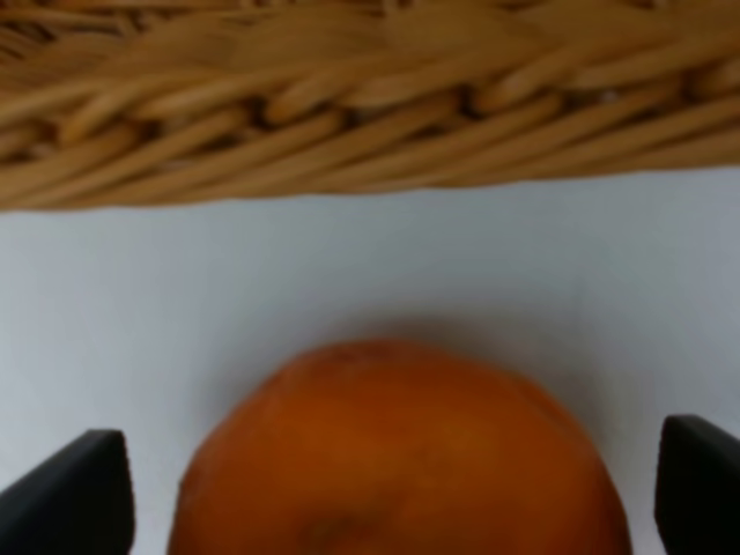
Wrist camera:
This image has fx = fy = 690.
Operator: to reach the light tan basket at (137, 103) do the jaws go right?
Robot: no
